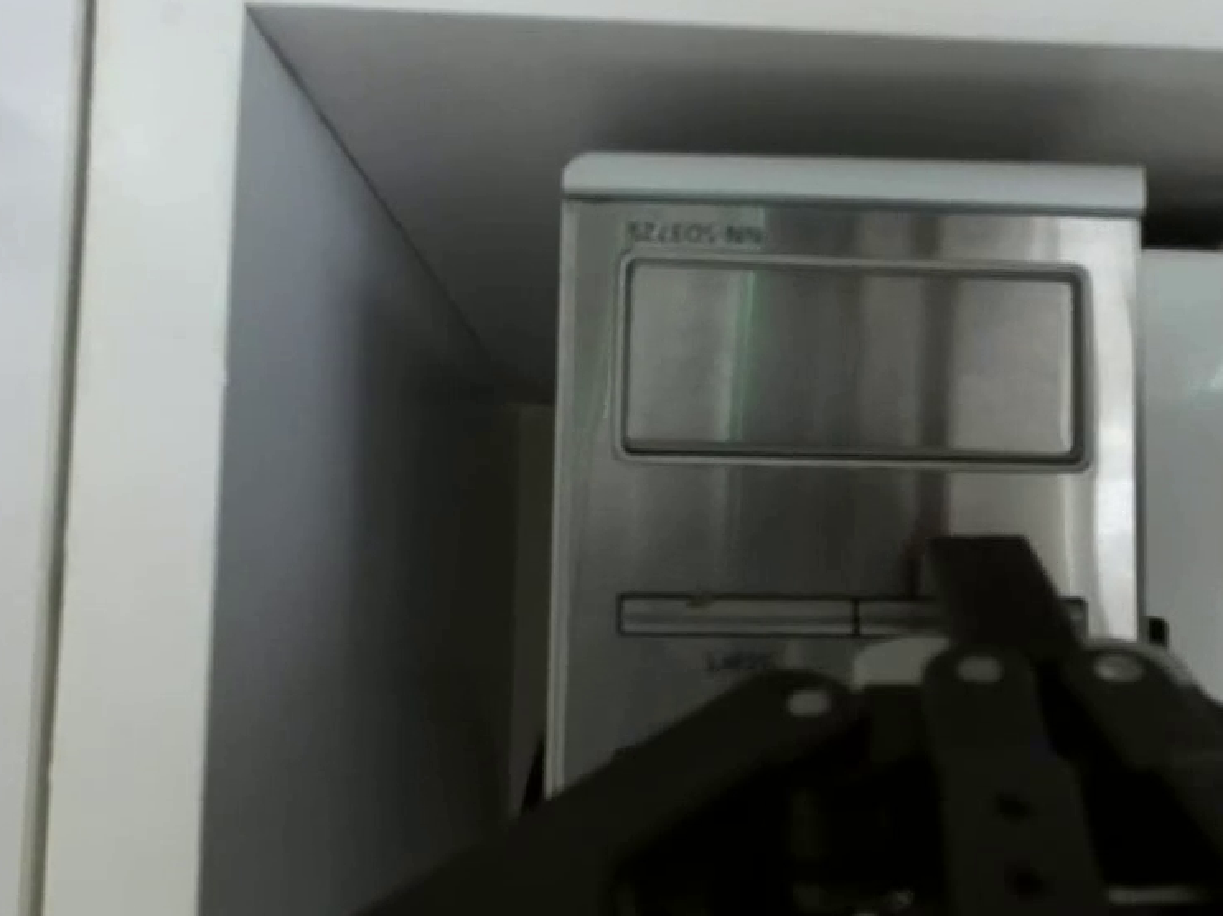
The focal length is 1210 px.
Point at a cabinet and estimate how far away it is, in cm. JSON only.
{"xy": [165, 621], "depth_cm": 15.7}
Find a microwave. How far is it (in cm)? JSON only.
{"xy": [1210, 424], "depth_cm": 21.1}
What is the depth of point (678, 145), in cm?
20.6
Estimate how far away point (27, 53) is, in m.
0.159
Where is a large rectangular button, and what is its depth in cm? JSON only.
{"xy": [851, 363], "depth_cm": 17.4}
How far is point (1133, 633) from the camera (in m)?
0.176
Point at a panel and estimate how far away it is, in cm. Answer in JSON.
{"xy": [742, 528], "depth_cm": 17.3}
